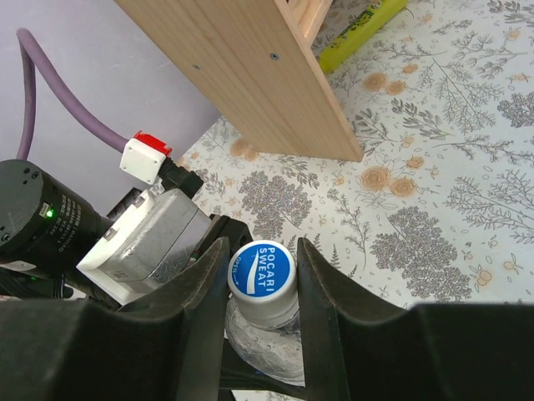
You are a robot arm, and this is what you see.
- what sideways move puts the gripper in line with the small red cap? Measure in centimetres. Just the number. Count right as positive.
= -5.7
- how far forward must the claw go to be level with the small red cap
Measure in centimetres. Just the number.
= 4.3
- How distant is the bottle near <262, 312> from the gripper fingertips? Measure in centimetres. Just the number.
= 3.1
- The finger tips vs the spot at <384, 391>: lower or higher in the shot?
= higher
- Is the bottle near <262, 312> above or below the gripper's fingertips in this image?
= below
